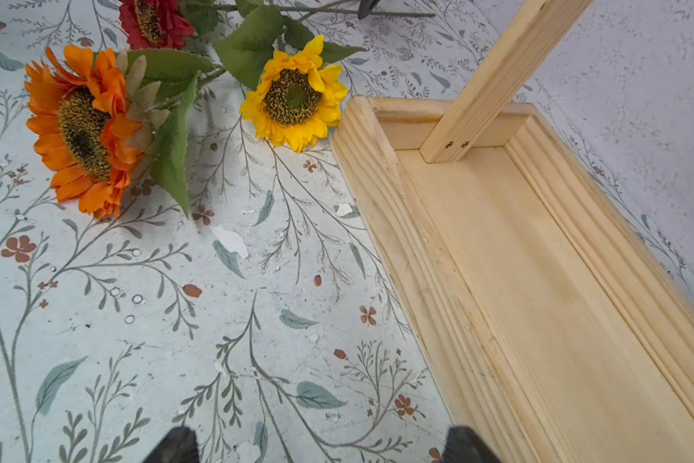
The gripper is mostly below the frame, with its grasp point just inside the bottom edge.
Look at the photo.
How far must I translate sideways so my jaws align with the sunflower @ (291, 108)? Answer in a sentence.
For the fingers to line up with the sunflower @ (291, 108), the hand should shift 27mm to the left.

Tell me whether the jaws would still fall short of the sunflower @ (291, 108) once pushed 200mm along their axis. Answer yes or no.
yes

